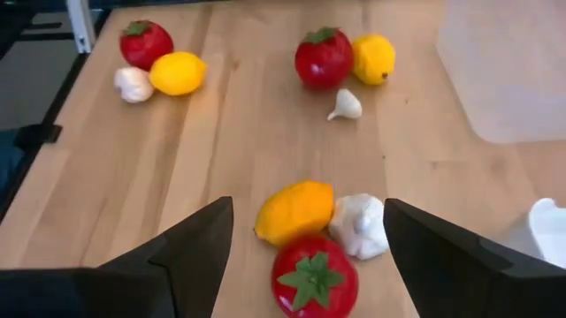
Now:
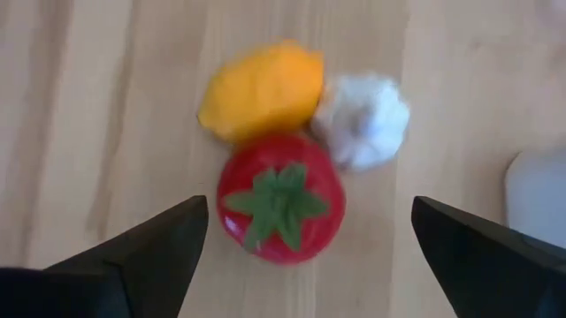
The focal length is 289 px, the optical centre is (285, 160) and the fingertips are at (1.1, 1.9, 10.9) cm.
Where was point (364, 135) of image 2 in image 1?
[364, 231]
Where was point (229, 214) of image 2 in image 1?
[282, 291]
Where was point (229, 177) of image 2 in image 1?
[279, 265]
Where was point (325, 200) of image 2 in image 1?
[342, 274]
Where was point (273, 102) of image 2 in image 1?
[303, 216]
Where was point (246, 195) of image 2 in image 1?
[292, 275]
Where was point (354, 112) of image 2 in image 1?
[354, 217]
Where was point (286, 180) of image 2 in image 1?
[316, 264]
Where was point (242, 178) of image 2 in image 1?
[288, 265]
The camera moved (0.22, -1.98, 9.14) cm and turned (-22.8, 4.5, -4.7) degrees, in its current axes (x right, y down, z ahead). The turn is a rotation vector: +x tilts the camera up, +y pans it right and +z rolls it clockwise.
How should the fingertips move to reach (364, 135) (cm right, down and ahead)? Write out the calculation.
In image 1: (364, 231)
Lens distortion: small
Corrected for the turn = (364, 231) rotated by (22.8, -4.5, 4.7) degrees = (337, 119)
Parallax in x = 337 - 364 = -27 px
Pixels from centre = 337 - 285 = 52 px
Depth = (focal length · move right - pixels from centre · move ahead) / parallax = (289 · 0.22 - 52 · 9.14) / (-27) = (63.58 - 475.28) / (-27) = -411.7 / (-27) = 15.2 cm
Right of the camera = (x - centre x) · depth / focal length = (364 - 285) · 15.2 / 289 = 4.2 cm
Down from the camera = (y - centre y) · depth / focal length = (135 - 160) · 15.2 / 289 = -1.3 cm
Offset = (right, down, depth) - fingertips = (4.2, -1.3, 15.2) - (1.1, 1.9, 10.9) = (3.1, -3.2, 4.3) cm
Between the fingers? no
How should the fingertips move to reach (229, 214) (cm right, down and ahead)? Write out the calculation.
In image 1: (282, 291)
Lens distortion: small
Corrected for the turn = (282, 291) rotated by (22.8, -4.5, 4.7) degrees = (255, 167)
Parallax in y = 167 - 214 = -47 px
Pixels from centre = 167 - 160 = 7 px
Depth = (focal length · move down - pixels from centre · move ahead) / parallax = (289 · (-1.98) - 7 · 9.14) / (-47) = (-572.22 - 63.98) / (-47) = -636.2 / (-47) = 13.5 cm
Right of the camera = (x - centre x) · depth / focal length = (229 - 285) · 13.5 / 289 = -2.6 cm
Down from the camera = (y - centre y) · depth / focal length = (214 - 160) · 13.5 / 289 = 2.5 cm
Offset = (right, down, depth) - fingertips = (-2.6, 2.5, 13.5) - (1.1, 1.9, 10.9) = (-3.7, 0.6, 2.6) cm
Between the fingers? no
